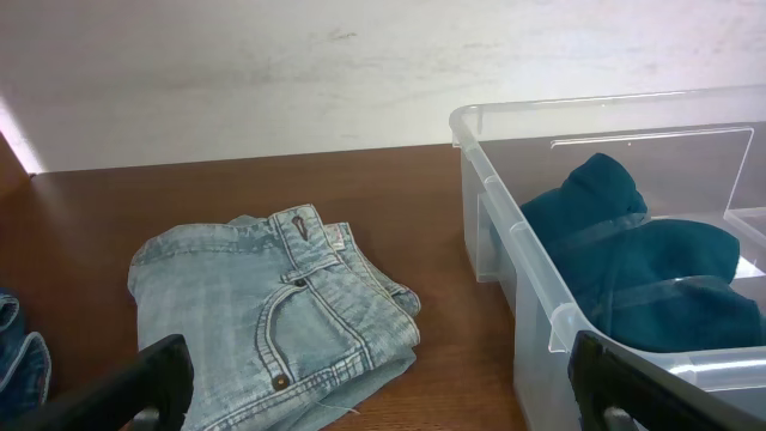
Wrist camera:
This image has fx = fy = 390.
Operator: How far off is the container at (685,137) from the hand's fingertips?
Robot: 39.8 centimeters
